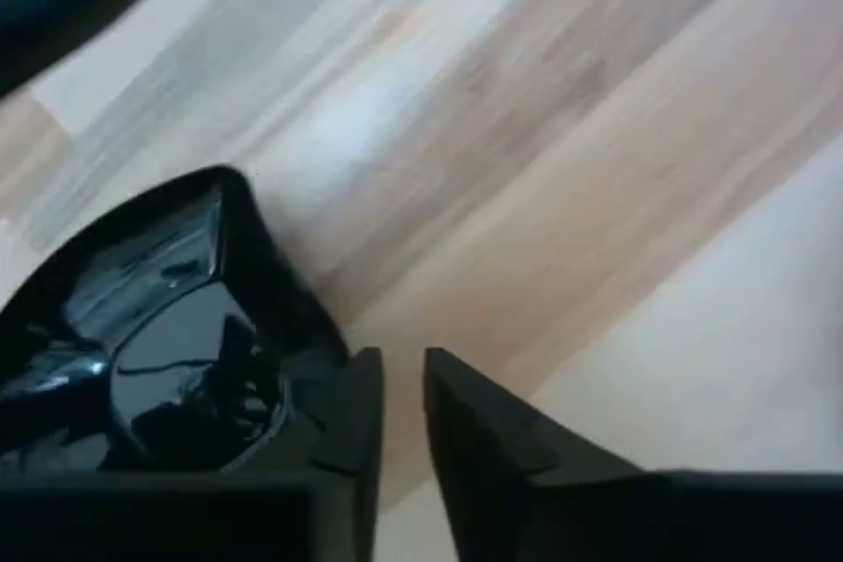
Question: Fingertips to the wavy-edged plate seen at column 145, row 352: how far (inches)?
Answer: Approximately 2.1 inches.

